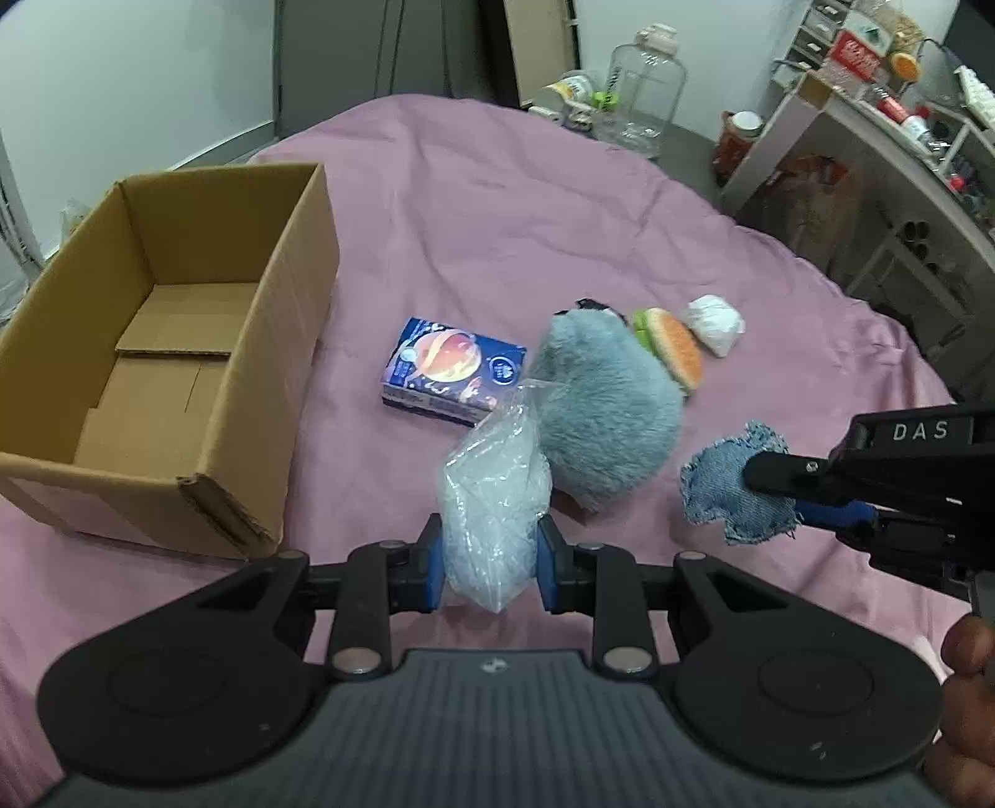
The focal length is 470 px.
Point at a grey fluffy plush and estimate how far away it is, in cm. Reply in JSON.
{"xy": [606, 410], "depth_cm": 19.0}
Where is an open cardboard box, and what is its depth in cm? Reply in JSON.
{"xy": [205, 385], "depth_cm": 23.5}
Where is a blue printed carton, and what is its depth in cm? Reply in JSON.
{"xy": [451, 370], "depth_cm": 24.9}
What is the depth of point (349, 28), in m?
0.926
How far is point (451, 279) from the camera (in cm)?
32.1
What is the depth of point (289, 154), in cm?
39.1
